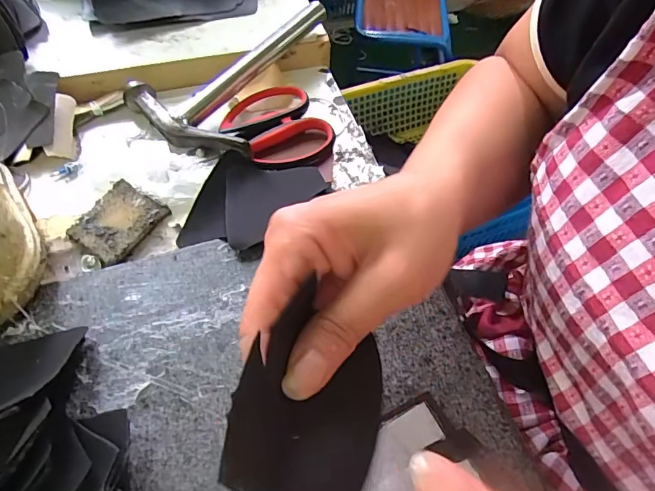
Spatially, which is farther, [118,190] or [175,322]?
[118,190]

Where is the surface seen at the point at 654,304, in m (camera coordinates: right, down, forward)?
(0.128, 0.023, 0.173)

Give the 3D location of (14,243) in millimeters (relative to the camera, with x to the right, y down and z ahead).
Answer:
(-198, -1, 280)

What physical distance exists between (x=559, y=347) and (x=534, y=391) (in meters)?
0.10

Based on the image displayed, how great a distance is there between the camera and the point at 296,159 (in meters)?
0.39

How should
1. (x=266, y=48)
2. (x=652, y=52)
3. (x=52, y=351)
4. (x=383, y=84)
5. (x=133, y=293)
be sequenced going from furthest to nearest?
(x=383, y=84)
(x=266, y=48)
(x=133, y=293)
(x=52, y=351)
(x=652, y=52)

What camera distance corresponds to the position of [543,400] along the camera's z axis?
309 millimetres

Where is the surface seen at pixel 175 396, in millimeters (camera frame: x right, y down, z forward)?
(-90, 90, 261)

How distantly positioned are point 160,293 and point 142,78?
254mm

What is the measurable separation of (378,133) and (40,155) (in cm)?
74.1

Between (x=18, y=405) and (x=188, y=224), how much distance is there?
6.90 inches

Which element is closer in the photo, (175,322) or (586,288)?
(586,288)

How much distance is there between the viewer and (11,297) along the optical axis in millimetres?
277

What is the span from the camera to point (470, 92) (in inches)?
12.44

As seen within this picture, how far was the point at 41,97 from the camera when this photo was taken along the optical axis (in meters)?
0.38

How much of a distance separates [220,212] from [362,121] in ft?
2.26

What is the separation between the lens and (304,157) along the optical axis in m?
0.39

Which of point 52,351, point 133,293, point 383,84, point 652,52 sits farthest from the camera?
point 383,84

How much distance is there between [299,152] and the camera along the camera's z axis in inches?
15.70

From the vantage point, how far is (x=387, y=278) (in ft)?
0.57

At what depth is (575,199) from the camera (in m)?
0.21

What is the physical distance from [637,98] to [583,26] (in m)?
0.07

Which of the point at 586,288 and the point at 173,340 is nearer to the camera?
the point at 586,288
